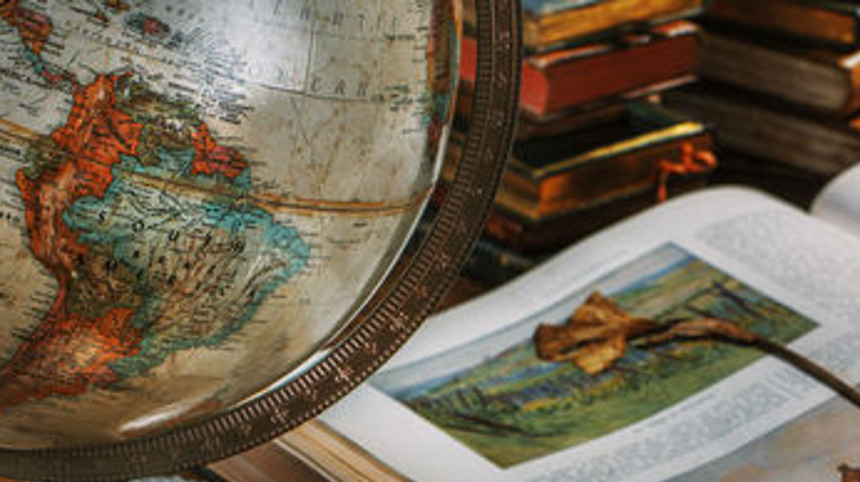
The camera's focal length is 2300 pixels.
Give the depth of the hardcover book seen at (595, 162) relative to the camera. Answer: ~131.2 centimeters
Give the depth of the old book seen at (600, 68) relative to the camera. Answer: ~131.8 centimeters
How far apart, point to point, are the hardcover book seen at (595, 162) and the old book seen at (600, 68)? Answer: ~5.5 centimeters
